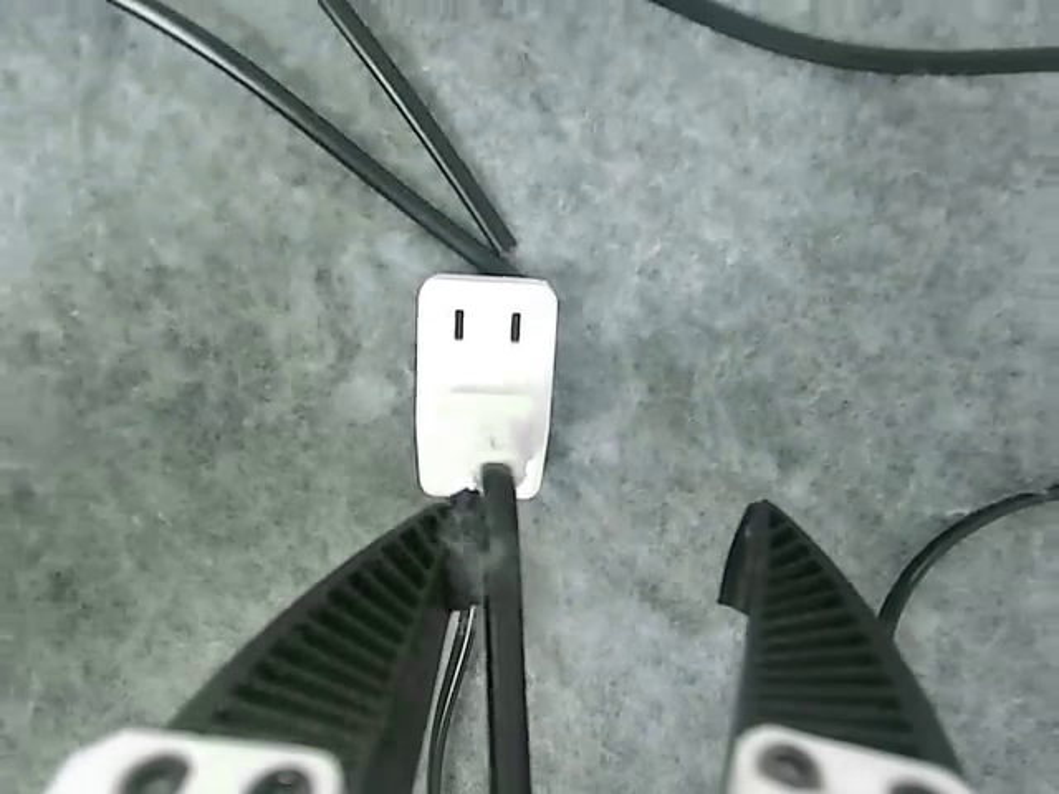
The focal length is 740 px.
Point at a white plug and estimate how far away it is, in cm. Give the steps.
Position in the image: (487, 330)
Endpoints: (416, 385), (551, 388)
Size in pixels = sqrt((551 - 416)^2 + (388 - 385)^2) = 135 px
Real size ≈ 3.0 cm
Distance from the camera = focal length * real size / size in pixels = 740 * 3.0 / 135 = 16.4 cm
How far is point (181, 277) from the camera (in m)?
0.17
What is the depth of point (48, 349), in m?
0.17
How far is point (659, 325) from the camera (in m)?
0.18
